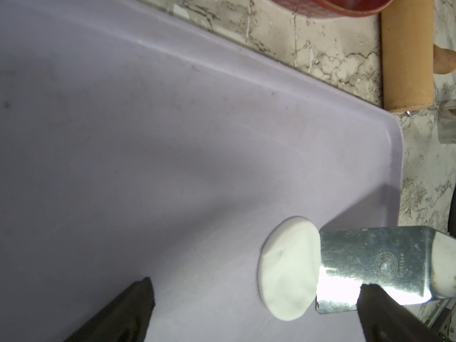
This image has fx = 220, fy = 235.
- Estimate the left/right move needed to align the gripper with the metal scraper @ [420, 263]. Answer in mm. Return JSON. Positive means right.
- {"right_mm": 118}
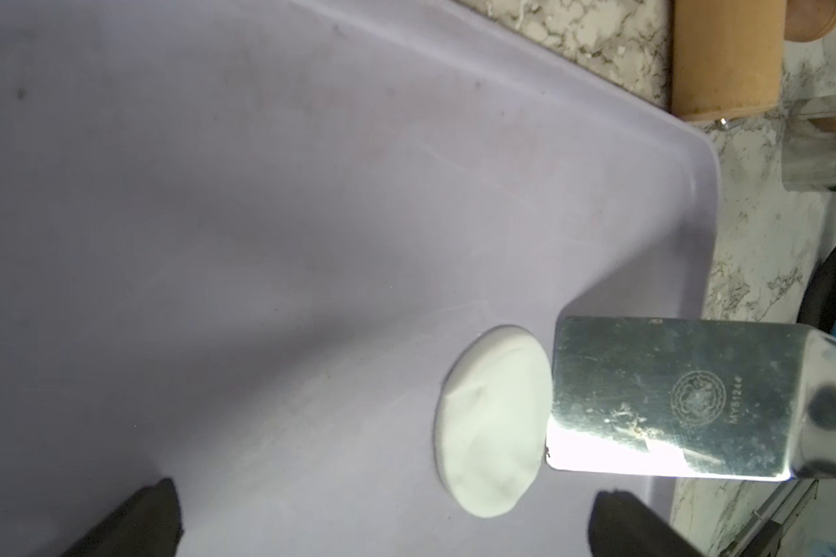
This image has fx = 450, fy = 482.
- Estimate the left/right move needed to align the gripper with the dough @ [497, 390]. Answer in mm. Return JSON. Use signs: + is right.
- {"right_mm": 41}
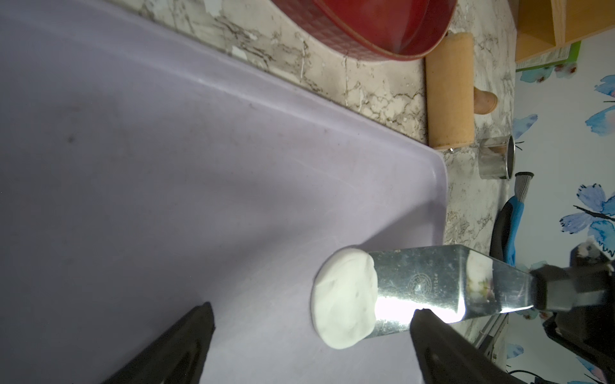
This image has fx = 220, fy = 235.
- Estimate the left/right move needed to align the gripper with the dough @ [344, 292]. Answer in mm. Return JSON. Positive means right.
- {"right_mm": 23}
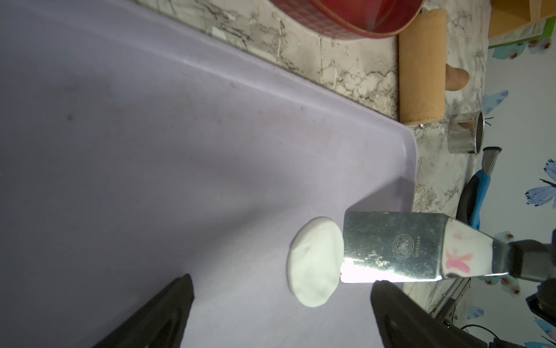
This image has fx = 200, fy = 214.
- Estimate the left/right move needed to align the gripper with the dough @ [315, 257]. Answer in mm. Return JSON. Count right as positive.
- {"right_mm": 27}
